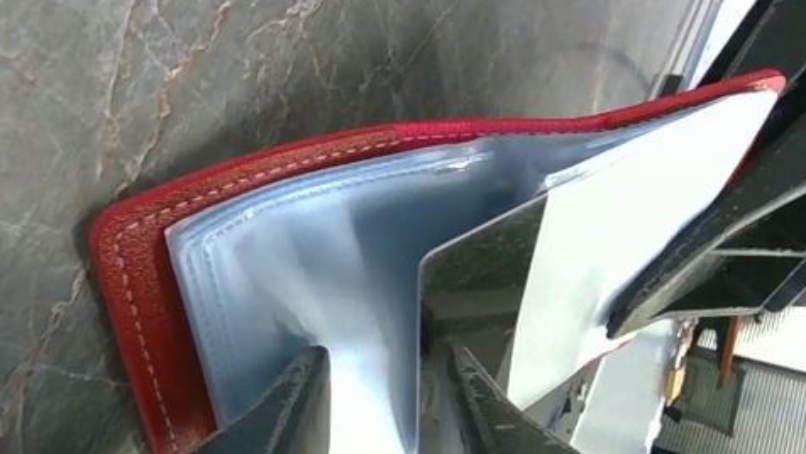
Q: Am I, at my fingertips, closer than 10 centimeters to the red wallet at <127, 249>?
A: yes
